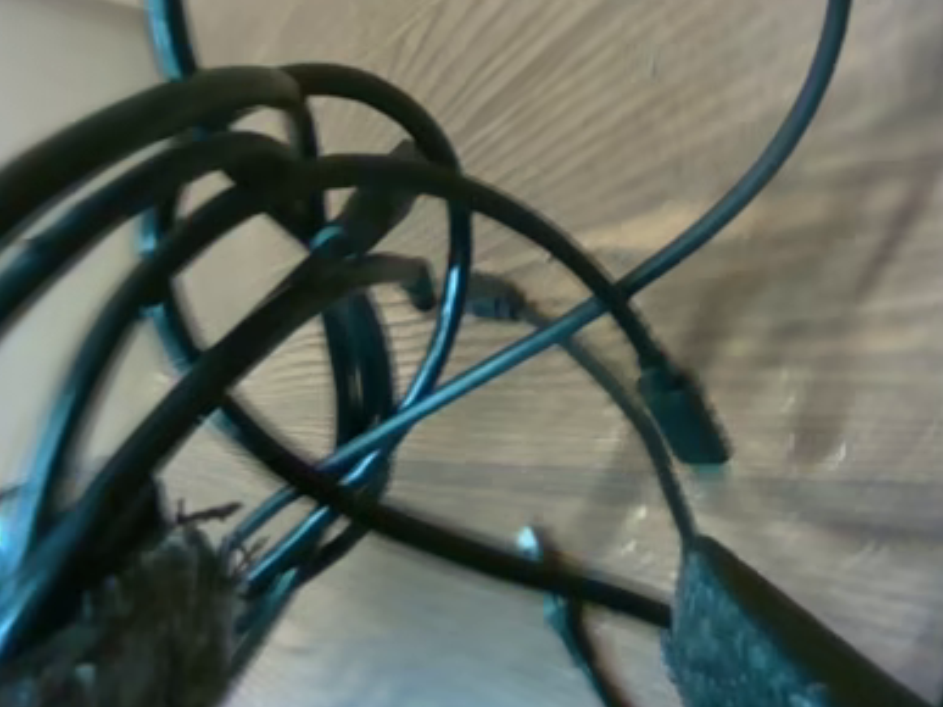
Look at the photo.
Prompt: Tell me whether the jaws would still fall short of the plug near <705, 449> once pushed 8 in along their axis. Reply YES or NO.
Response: NO

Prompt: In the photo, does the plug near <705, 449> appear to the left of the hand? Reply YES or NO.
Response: NO

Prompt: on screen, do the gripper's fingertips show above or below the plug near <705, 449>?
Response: below

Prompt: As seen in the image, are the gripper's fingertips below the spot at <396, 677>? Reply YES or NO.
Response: NO

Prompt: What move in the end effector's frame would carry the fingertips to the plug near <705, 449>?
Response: right: 2.4 in, down: 2.0 in, forward: 3.7 in

